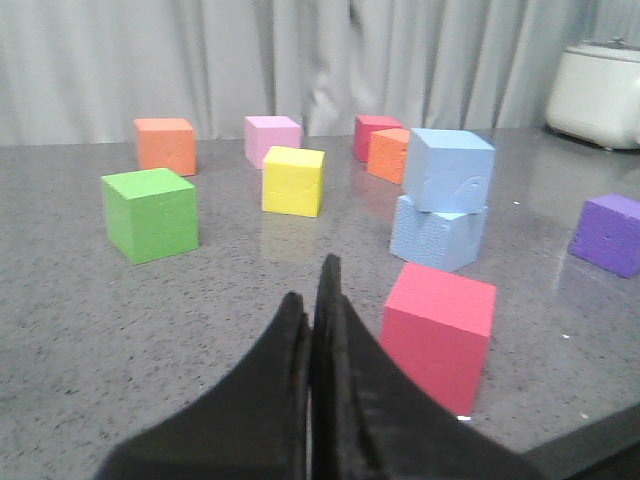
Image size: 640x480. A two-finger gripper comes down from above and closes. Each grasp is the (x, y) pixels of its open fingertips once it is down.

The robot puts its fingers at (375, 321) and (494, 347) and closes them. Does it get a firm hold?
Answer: Yes

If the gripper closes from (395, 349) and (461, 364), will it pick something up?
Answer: No

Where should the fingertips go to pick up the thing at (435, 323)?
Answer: [[373, 314], [500, 353]]

